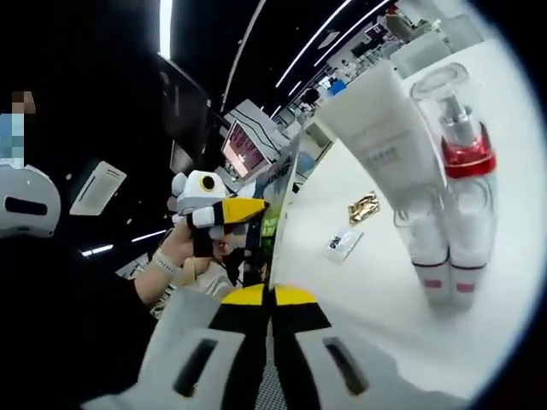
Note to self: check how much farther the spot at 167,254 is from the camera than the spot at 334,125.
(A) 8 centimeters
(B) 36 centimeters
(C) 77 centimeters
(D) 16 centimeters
(D) 16 centimeters
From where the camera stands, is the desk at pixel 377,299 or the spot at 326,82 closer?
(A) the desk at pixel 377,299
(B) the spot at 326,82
(A) the desk at pixel 377,299
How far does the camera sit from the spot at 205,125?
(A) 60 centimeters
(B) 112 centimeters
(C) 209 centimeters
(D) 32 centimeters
(A) 60 centimeters
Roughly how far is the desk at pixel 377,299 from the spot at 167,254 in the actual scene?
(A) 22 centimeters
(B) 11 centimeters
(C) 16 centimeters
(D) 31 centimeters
(D) 31 centimeters
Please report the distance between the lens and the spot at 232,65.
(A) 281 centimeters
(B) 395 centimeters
(A) 281 centimeters
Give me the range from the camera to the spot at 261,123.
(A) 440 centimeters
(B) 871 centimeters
(A) 440 centimeters
